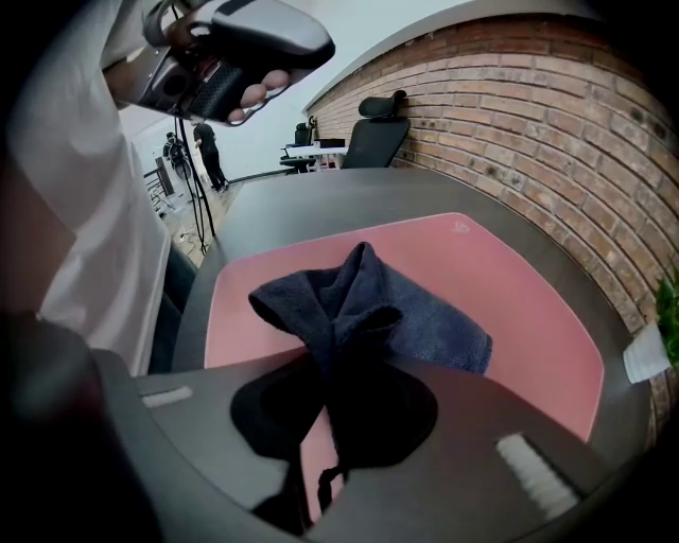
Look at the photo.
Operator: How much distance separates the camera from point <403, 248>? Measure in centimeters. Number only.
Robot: 20.4
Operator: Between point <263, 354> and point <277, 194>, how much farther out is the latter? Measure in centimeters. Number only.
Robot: 25.5
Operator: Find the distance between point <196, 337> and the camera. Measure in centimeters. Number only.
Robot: 11.5
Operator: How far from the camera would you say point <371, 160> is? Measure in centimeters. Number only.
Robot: 77.4
